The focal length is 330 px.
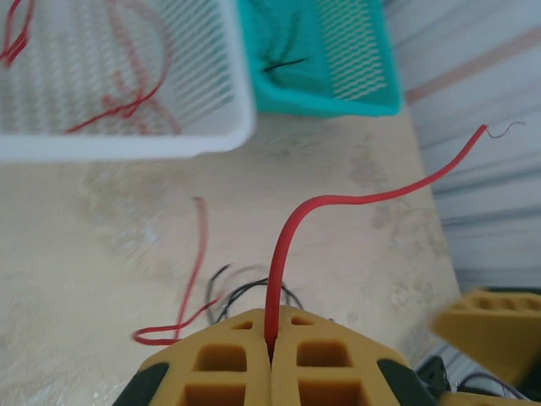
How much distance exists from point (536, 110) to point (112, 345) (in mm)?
735

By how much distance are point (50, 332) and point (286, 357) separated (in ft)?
0.93

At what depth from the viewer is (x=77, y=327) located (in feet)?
0.92

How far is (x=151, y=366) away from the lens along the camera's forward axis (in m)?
0.06

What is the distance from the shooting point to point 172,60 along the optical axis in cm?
35.8

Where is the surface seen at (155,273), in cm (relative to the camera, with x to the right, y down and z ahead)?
(-11.0, 7.2, 32.6)

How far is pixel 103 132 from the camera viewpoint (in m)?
0.32

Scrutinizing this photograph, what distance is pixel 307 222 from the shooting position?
45.7 cm

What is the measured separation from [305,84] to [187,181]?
25.6 centimetres

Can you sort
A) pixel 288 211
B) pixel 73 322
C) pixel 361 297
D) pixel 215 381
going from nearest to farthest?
pixel 215 381, pixel 73 322, pixel 288 211, pixel 361 297

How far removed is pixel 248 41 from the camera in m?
0.31

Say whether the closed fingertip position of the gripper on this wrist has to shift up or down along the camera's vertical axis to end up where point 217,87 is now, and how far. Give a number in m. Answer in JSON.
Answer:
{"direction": "up", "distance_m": 0.143}

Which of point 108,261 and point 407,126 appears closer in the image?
point 108,261

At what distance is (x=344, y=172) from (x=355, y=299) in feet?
0.64

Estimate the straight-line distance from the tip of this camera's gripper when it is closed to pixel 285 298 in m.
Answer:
0.33

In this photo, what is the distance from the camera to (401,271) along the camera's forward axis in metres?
0.56

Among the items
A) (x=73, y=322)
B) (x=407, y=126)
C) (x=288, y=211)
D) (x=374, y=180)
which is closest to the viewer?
(x=73, y=322)

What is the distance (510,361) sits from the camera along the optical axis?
18.8 centimetres

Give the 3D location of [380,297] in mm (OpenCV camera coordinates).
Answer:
(179, 152, 517)

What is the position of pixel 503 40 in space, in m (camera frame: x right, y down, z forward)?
(0.430, -0.292, 0.594)

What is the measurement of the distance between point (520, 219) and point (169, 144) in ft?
2.21

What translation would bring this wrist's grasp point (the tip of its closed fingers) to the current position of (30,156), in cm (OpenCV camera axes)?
(-14.4, -6.1, 10.4)

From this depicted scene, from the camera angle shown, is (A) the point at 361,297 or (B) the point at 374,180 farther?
(B) the point at 374,180

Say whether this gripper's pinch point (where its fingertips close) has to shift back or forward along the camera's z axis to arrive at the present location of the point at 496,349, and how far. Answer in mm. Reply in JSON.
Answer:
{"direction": "forward", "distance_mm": 93}

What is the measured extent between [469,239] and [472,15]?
0.44 meters

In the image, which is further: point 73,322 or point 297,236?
point 297,236

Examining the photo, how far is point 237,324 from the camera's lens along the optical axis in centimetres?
8.0
